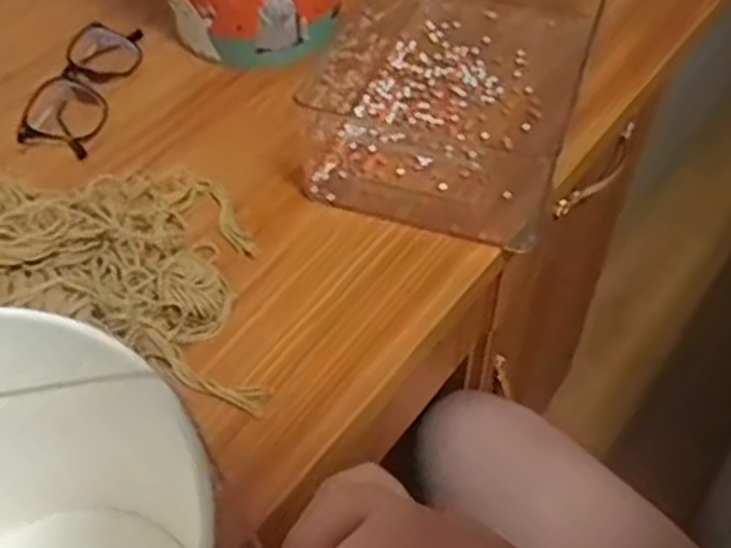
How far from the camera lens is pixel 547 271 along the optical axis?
0.816 metres

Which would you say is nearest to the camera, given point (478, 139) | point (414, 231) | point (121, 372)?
point (121, 372)

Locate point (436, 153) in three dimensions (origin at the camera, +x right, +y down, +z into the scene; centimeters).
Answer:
(4.7, -8.0, 51.7)

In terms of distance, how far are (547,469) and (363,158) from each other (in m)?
0.282

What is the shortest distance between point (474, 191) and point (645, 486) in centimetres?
124.5

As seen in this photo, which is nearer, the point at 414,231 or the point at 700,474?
the point at 414,231

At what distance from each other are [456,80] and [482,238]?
0.502 feet

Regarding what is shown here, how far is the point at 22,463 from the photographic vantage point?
331mm

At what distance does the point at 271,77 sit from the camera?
1.855 feet

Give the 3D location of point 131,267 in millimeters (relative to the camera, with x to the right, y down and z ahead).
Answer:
(-129, -4, 430)

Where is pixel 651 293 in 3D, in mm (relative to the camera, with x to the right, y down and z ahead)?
(514, 34, 1410)

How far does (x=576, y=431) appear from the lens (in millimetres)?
1585

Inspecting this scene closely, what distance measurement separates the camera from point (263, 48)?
566 millimetres

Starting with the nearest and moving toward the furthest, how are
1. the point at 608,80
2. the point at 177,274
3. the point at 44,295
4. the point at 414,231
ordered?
the point at 44,295, the point at 177,274, the point at 414,231, the point at 608,80

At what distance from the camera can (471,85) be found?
0.555 metres

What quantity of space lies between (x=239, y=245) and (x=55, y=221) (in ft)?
0.341

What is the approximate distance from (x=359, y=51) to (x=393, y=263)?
0.193 m

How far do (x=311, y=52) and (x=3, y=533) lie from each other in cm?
38.5

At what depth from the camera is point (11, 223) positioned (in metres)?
0.398

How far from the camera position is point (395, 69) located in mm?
569

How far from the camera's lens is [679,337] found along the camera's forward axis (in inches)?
55.67

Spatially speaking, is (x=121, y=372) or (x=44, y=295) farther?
(x=44, y=295)

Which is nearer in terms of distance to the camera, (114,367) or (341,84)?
(114,367)
